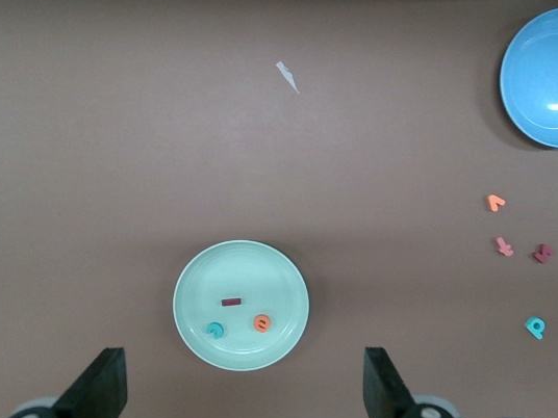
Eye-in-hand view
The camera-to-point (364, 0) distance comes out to 576 mm.
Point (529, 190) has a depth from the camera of 611 mm.
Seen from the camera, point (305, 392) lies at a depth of 630 mm.
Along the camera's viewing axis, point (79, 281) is 601 mm out.
